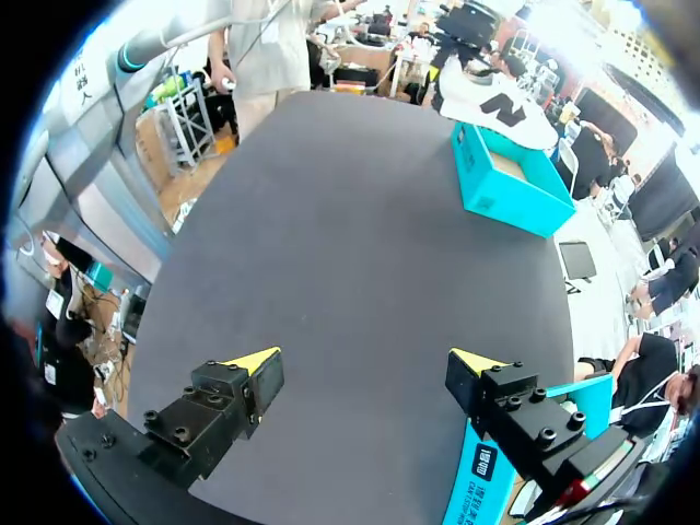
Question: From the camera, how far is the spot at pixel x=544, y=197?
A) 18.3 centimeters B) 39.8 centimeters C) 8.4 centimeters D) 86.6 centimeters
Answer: B)

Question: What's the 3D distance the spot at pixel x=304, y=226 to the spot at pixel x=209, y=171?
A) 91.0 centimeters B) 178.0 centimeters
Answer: B)

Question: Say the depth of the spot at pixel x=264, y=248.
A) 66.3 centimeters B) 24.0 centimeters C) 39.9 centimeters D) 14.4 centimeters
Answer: C)

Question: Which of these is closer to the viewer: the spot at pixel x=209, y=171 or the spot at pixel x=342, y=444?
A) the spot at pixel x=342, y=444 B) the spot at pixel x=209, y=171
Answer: A)

